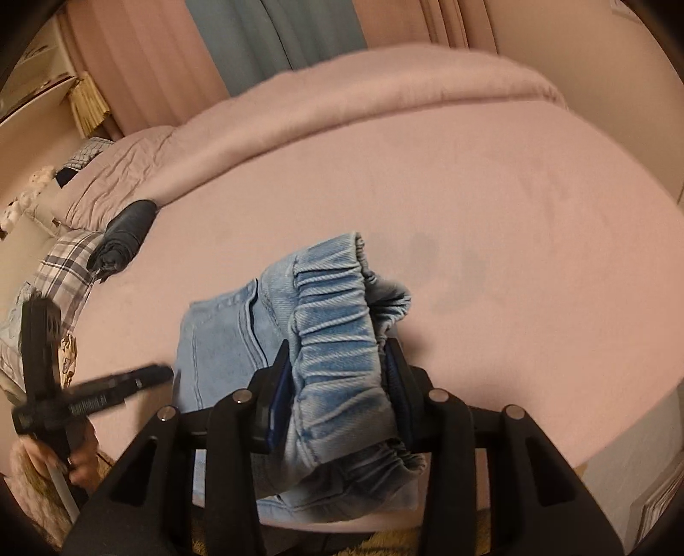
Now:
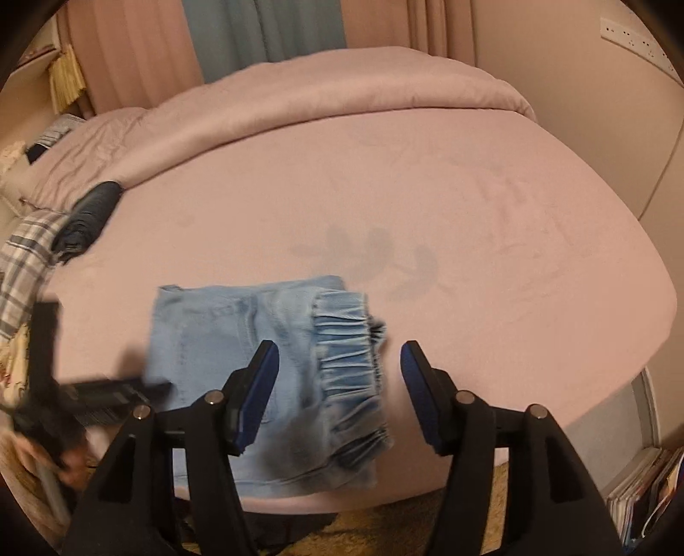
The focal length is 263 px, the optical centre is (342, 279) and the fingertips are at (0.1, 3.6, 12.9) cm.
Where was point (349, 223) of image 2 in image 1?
[390, 229]
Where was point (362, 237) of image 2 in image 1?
[405, 243]
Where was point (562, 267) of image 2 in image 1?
[612, 268]
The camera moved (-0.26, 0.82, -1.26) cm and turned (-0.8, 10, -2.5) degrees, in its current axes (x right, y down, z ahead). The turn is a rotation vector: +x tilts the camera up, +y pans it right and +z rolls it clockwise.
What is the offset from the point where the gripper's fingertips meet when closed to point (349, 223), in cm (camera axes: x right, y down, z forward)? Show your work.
Same point in image 1: (390, 229)
Lens distortion: small
Corrected for the turn = (390, 229) rotated by (0.8, -10, 2.5) degrees = (346, 227)
Shift in y = 227 − 223 = 4 px, too small to triangulate
Estimated depth ≈ 29.1 cm
Right of the camera ≈ 0.7 cm
Down from the camera ≈ -6.4 cm
From the fingertips = (right, down, depth) − fingertips = (0.7, -6.4, 29.1) − (0.1, 3.6, 12.9) = (0.6, -10.0, 16.2) cm
Would the fingertips close on that exact spot? no
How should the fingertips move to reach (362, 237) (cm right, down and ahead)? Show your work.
Same point in image 1: (405, 243)
Lens distortion: small
Corrected for the turn = (405, 243) rotated by (0.8, -10, 2.5) degrees = (360, 242)
Shift in y = 242 − 237 = 5 px, too small to triangulate
Estimated depth ≈ 27.6 cm
Right of the camera = (x − centre x) × depth / focal length = (362 − 342) × 27.6 / 263 = 2.1 cm
Down from the camera = (y − centre y) × depth / focal length = (237 − 279) × 27.6 / 263 = -4.4 cm
From the fingertips = (right, down, depth) − fingertips = (2.1, -4.4, 27.6) − (0.1, 3.6, 12.9) = (2.0, -8.0, 14.7) cm
Would the fingertips close on that exact spot? no
